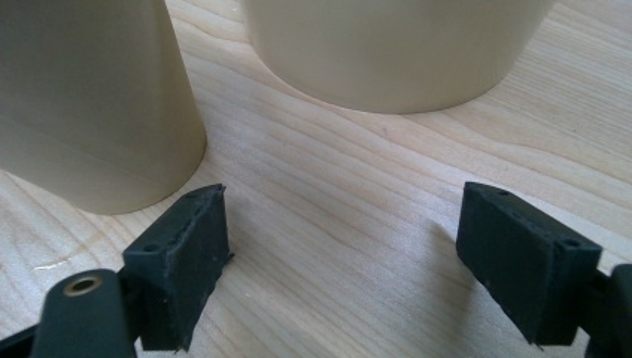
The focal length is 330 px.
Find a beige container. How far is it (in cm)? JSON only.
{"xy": [391, 55], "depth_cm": 10.8}
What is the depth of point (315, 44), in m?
0.114
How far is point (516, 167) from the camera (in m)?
0.118
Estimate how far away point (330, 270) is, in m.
0.100
